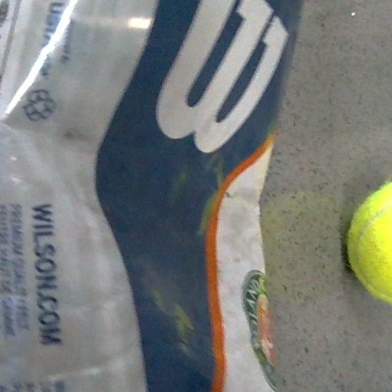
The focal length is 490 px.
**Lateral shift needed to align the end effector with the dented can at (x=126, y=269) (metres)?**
left: 0.01 m

